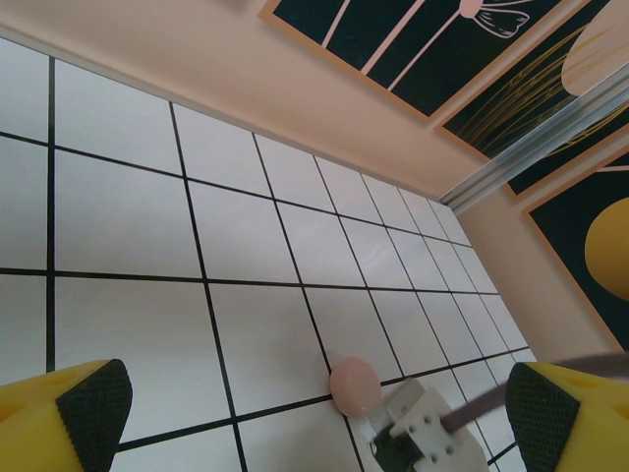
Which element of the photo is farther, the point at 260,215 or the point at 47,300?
the point at 260,215

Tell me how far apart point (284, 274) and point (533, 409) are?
27.9 cm

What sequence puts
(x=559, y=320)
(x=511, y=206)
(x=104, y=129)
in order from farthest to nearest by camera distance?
(x=511, y=206) > (x=559, y=320) > (x=104, y=129)

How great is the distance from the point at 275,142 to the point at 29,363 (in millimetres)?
347

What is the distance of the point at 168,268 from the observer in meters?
0.277

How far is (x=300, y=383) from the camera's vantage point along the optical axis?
11.72 inches

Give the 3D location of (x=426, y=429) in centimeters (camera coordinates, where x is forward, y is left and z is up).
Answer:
(18.4, -5.4, -9.1)

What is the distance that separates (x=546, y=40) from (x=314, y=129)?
0.347 m

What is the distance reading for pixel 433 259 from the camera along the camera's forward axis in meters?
0.597

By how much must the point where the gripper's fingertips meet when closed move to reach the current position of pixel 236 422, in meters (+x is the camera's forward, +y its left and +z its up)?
(0.153, 0.050, -0.083)

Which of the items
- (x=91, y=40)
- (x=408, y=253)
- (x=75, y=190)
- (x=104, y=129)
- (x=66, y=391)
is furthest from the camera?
(x=408, y=253)

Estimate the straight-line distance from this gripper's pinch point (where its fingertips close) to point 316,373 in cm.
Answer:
23.3

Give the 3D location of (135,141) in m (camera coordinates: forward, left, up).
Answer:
(0.323, 0.148, 0.081)

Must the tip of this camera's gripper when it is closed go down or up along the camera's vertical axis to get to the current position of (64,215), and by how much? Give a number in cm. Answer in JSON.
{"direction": "up", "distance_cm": 4.9}

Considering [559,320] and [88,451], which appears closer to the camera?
[88,451]

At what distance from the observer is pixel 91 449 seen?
0.082m

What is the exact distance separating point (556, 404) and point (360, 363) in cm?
26.1

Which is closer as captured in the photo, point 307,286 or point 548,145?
point 307,286

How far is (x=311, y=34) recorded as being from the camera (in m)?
0.413

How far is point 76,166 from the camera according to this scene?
272mm

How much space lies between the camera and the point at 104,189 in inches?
10.95

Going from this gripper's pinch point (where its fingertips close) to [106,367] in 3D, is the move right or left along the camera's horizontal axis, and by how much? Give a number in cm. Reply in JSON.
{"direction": "left", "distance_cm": 4.8}

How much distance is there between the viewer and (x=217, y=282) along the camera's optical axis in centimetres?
29.9

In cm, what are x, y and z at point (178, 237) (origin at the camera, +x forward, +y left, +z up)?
(29.8, 10.3, 0.1)

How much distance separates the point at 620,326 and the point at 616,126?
340 mm

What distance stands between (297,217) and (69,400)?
0.346 metres

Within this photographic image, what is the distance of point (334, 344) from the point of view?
1.138 ft
